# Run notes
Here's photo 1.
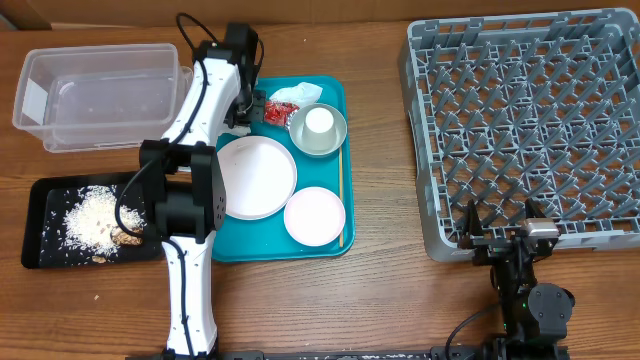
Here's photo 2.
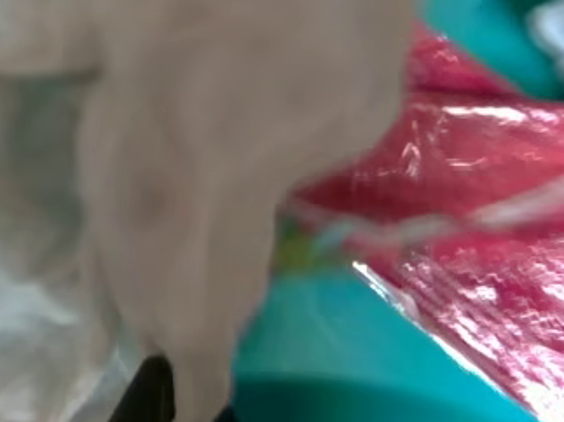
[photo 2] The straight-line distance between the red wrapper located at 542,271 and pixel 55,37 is 0.093 m.
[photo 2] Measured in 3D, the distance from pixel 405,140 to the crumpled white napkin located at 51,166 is 0.064 m.
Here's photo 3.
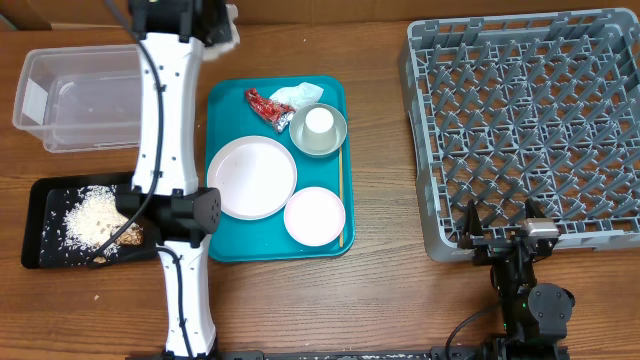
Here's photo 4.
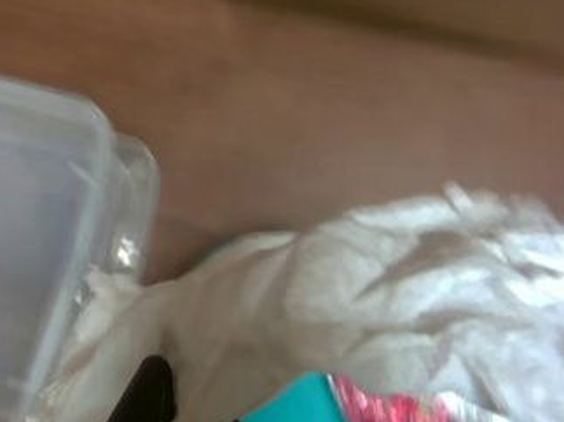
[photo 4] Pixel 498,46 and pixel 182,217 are 0.228 m apart.
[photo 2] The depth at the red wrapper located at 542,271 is 0.107 m.
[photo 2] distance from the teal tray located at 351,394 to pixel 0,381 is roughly 0.075 m
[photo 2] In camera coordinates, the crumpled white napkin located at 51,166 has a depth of 0.101 m.
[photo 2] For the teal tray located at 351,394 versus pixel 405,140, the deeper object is the teal tray located at 351,394.
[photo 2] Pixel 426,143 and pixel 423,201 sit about 0.010 m from each other.
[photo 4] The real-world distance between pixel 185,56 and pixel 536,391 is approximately 0.297 m.
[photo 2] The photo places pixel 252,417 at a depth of 0.129 m.
